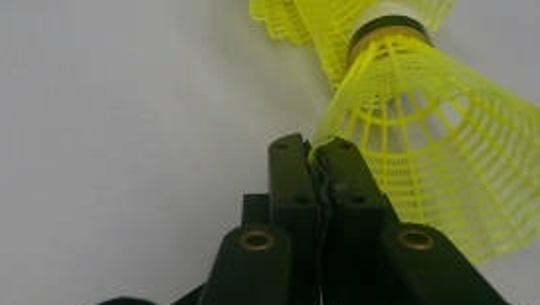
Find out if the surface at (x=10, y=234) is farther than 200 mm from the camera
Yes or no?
no
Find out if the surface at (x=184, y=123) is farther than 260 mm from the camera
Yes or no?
no
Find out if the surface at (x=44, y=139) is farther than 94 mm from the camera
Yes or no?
yes
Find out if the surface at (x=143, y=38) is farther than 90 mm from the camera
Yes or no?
yes
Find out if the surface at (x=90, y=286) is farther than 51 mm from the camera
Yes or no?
yes
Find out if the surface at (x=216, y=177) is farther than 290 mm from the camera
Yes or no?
no
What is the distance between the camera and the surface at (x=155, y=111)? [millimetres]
134
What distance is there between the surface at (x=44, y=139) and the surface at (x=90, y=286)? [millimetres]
46
